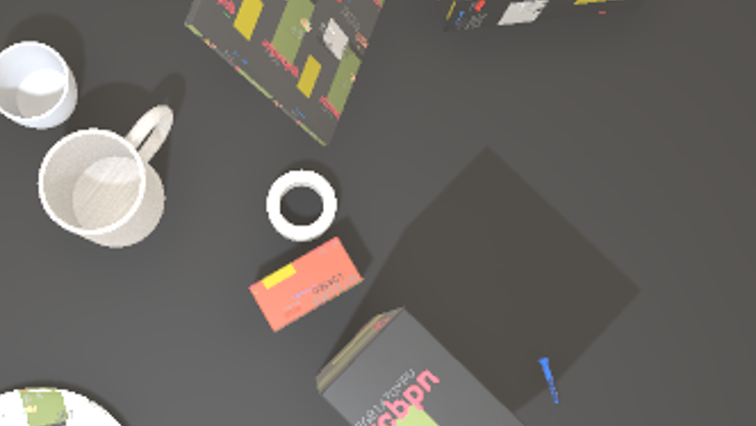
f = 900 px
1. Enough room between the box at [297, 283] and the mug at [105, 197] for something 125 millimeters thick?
No
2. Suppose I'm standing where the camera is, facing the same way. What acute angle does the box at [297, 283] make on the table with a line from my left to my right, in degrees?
31°
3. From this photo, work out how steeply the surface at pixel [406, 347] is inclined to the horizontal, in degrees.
0°
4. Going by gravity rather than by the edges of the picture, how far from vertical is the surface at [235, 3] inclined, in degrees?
26°
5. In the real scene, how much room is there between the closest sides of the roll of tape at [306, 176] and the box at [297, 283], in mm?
9 millimeters
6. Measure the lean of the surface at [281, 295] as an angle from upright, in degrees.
90°
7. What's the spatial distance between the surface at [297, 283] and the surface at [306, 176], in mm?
78 millimeters
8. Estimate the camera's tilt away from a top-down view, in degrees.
9°
